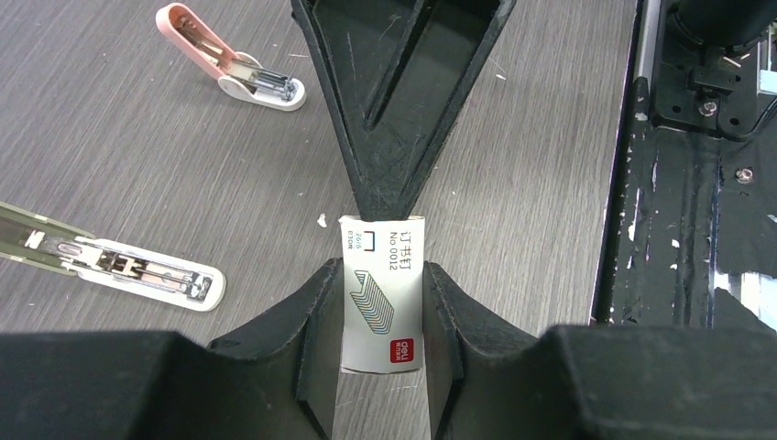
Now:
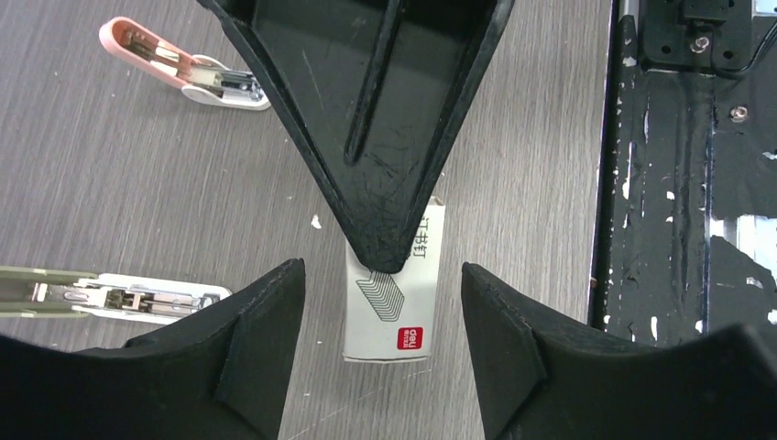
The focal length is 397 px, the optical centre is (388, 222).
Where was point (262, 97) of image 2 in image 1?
[291, 98]
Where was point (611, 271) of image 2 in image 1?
[612, 310]
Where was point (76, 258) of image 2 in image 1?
[77, 221]
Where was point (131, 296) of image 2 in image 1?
[124, 262]
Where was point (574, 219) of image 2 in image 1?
[579, 253]
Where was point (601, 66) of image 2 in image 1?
[614, 117]
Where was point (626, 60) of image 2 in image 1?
[638, 115]
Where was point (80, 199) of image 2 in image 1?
[96, 167]
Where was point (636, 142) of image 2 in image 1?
[644, 189]
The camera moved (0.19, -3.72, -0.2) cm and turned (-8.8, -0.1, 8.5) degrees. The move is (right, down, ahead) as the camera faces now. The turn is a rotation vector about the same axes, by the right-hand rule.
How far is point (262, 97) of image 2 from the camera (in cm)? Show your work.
In image 1: (291, 98)
Lens distortion: small
With the camera's turn undone = (291, 98) rotated by (8.8, 0.1, -8.5) degrees = (263, 45)
Parallax in y = 45 − 97 = -52 px
Pixels from centre = 45 − 222 = -177 px
Depth = (focal length × move down − pixels from centre × move ahead) ÷ parallax = (397 × (-3.72) − (-177) × (-0.2)) ÷ (-52) = (-1476.84 − 35.4) ÷ (-52) = -1512.24 ÷ (-52) = 29.1 cm
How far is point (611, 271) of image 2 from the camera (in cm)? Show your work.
In image 1: (612, 310)
Lens distortion: small
With the camera's turn undone = (612, 310) rotated by (8.8, 0.1, -8.5) degrees = (615, 215)
Parallax in y = 215 − 271 = -56 px
Pixels from centre = 215 − 222 = -7 px
Depth = (focal length × move down − pixels from centre × move ahead) ÷ parallax = (397 × (-3.72) − (-7) × (-0.2)) ÷ (-56) = (-1476.84 − 1.4) ÷ (-56) = -1478.24 ÷ (-56) = 26.4 cm
